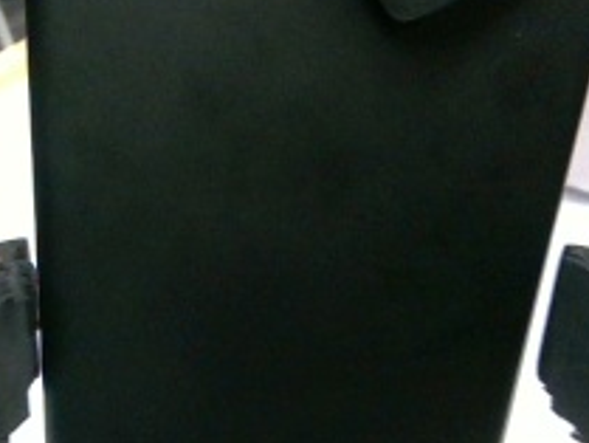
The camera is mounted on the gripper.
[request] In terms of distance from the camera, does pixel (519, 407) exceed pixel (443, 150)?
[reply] Yes
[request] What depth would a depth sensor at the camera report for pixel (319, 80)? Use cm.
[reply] 7.8
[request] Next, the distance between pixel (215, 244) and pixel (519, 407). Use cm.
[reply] 18.7
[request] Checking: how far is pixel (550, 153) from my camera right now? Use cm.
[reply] 9.0
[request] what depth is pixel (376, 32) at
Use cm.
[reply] 7.7
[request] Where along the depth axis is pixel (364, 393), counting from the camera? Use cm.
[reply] 9.3
